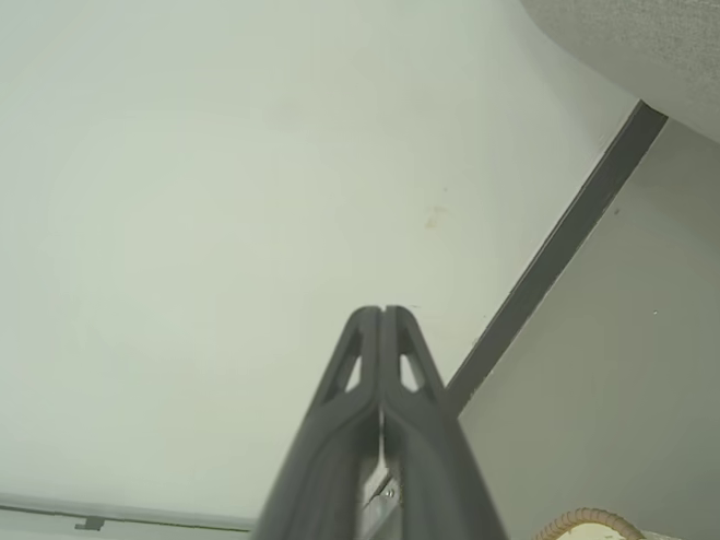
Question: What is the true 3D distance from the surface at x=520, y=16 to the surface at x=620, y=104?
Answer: 16.2cm.

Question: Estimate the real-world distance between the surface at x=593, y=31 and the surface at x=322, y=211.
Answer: 35.9cm.

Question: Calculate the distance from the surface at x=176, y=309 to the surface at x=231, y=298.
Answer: 6.9cm.

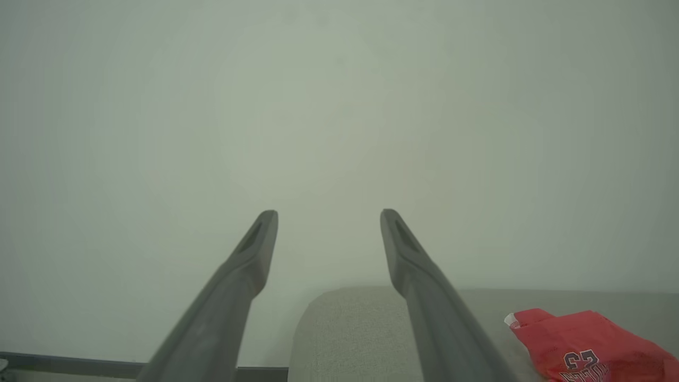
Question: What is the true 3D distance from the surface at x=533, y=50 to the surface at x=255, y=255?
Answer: 61.3cm.

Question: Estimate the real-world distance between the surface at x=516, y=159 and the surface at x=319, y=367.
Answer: 53.4cm.

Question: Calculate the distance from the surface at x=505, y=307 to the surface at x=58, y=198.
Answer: 90.1cm.

